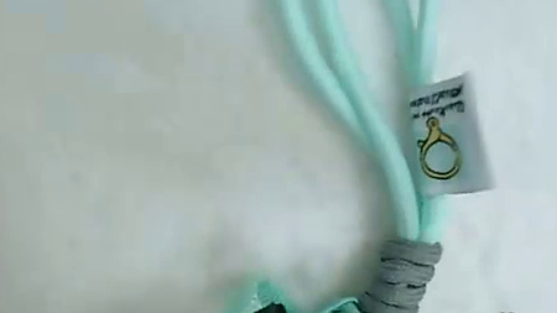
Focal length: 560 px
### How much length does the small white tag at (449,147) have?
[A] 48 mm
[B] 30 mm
B

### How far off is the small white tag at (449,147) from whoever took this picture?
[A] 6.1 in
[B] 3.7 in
A

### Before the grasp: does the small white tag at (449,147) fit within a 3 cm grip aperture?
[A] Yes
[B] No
A

